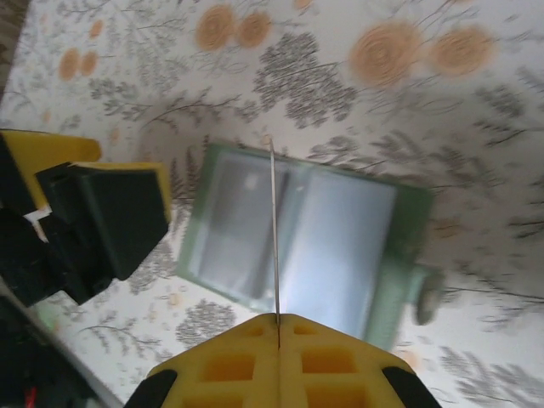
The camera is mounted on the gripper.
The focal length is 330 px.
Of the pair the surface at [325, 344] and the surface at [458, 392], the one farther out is the surface at [458, 392].
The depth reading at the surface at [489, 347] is 6 inches.
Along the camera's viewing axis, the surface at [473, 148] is 7 inches out.
